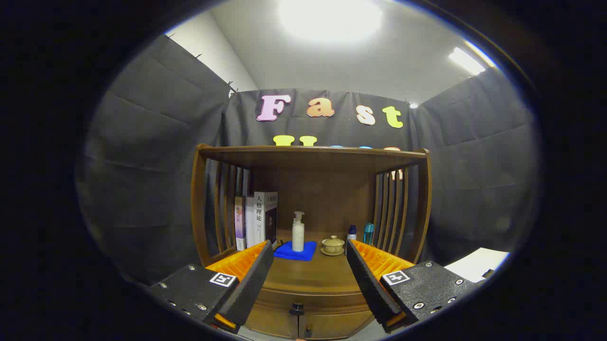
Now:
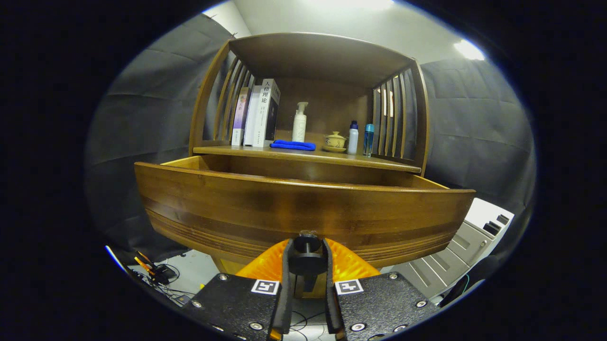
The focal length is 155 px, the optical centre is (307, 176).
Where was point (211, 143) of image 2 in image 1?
[218, 256]
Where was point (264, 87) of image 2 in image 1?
[257, 202]
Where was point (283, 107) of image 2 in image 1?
[284, 202]
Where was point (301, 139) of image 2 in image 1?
[301, 246]
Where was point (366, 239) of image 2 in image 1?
out of view
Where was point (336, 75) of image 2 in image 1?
[334, 169]
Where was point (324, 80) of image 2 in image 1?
[323, 171]
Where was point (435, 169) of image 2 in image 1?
[443, 227]
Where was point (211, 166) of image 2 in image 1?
hidden
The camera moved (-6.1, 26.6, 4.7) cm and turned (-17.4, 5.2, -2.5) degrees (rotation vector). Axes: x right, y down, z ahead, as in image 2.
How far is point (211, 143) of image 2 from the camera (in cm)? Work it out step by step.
Same point in image 1: (218, 256)
Lens distortion: too large to triangulate
Depth by eye ≈ 35.0 cm
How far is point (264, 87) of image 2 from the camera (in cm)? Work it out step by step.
Same point in image 1: (257, 202)
Lens distortion: too large to triangulate
Depth by eye ≈ 40.0 cm
